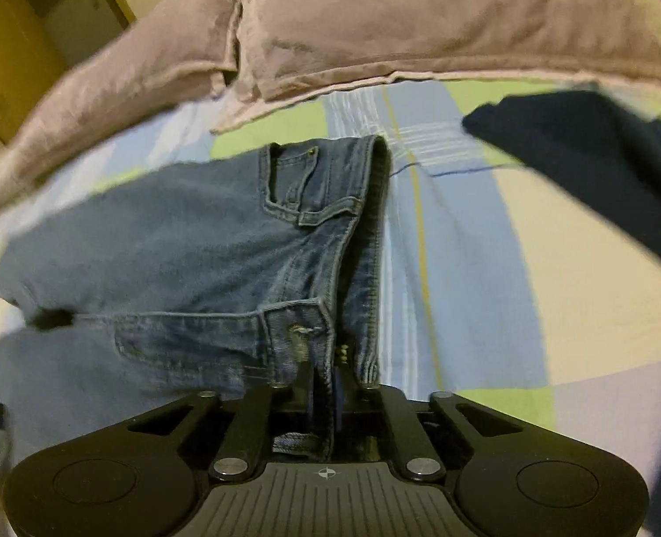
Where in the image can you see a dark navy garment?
(591, 156)

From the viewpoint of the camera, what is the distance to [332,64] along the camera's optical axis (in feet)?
1.08

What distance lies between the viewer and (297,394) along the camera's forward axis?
0.311 feet

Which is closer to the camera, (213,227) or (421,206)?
(421,206)

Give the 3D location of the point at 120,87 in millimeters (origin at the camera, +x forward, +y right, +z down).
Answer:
(445, -374, -340)

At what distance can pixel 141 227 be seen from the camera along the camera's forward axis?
27.0 centimetres

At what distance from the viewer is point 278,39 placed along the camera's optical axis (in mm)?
333

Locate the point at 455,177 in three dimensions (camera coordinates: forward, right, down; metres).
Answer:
(0.199, 0.081, -0.060)

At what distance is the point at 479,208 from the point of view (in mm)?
180

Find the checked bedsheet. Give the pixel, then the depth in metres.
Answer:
(481, 261), 0.160 metres

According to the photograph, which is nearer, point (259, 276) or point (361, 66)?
point (259, 276)

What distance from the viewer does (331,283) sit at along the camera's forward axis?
169 mm

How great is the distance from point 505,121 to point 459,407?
230mm

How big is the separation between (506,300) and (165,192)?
0.29m

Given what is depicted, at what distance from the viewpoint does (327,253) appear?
18.4 centimetres

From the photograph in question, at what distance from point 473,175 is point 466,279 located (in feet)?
0.27

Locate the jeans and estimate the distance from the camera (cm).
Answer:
[205, 235], 23.2 cm

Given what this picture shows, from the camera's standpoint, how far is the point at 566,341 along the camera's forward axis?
0.12m

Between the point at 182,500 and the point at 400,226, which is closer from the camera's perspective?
the point at 182,500

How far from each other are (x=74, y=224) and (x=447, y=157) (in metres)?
0.44
